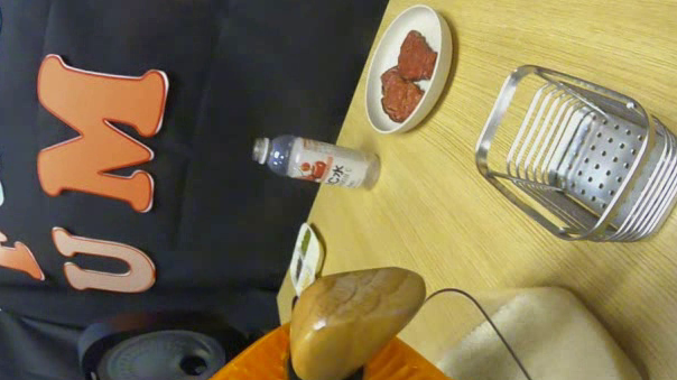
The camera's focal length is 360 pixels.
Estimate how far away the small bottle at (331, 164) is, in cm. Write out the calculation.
True size ≈ 17.9 cm
Edges: (254, 148), (378, 174)
Apparent size = √((378 − 254)² + (174 − 148)²) = 127 px
Depth = focal length × true size ÷ apparent size = 360 × 17.9 ÷ 127 = 50.7 cm
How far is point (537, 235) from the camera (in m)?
0.24
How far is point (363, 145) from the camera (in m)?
0.60
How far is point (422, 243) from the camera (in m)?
0.40
